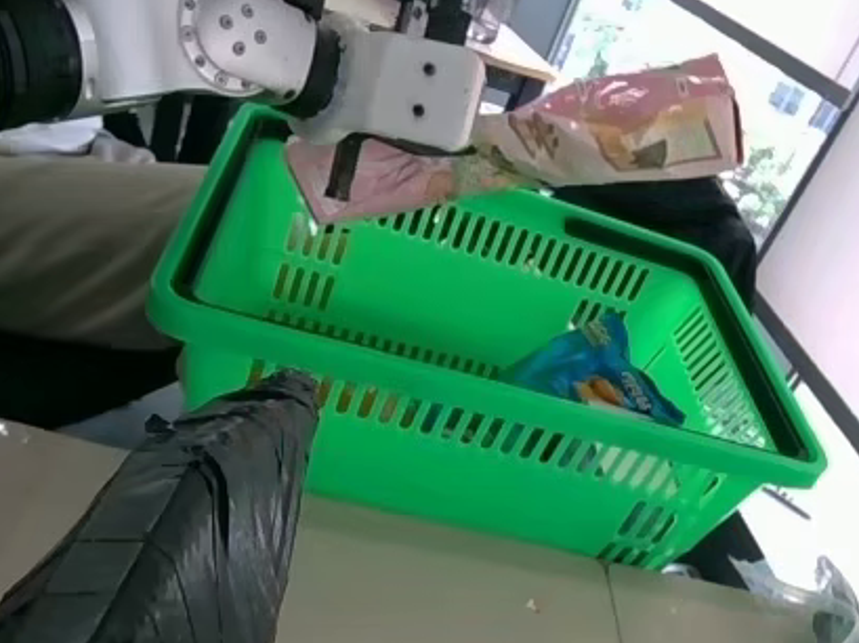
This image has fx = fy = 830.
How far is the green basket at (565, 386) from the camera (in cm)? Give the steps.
Real span ≈ 36.8 cm
Opposite edges: (163, 259), (822, 467)
Span in the image = √((822 − 163)² + (467 − 259)²) = 691 px
Depth = focal length × real span / span in the image = 830 × 36.8 / 691 = 44.2 cm
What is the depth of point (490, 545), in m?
0.489
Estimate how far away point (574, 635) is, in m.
0.459
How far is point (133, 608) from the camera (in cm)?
5.8
